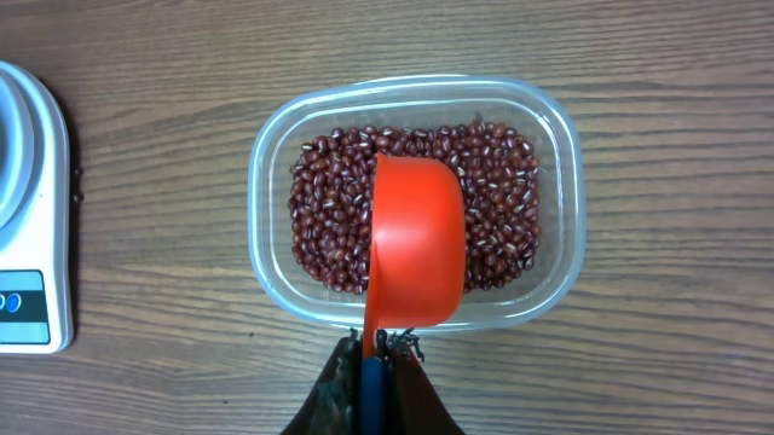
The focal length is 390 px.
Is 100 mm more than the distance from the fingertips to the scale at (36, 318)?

no

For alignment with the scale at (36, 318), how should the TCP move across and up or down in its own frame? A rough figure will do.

left: 25 cm; down: 11 cm

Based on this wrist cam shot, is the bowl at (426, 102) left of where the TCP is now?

no

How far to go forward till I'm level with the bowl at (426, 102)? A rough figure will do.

around 13 cm

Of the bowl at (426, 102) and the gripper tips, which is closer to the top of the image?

the bowl at (426, 102)

